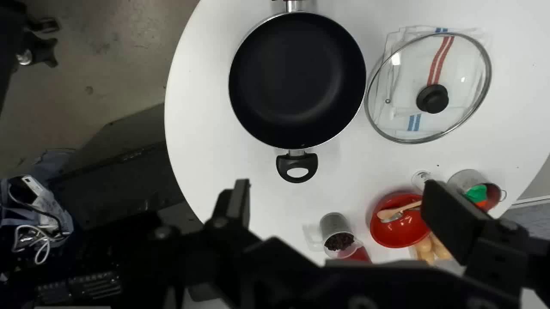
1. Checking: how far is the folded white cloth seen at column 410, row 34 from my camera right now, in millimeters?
Its depth is about 628 millimeters.
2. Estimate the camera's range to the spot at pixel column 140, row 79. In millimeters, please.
Depth: 1422 millimeters.
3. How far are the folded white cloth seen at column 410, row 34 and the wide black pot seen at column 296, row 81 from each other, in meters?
About 0.242 meters apart.
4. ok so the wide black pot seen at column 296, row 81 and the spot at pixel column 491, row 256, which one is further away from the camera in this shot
The wide black pot seen at column 296, row 81 lies farther out.
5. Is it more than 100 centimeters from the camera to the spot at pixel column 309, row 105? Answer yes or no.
no
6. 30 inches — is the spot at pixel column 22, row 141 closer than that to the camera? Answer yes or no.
no
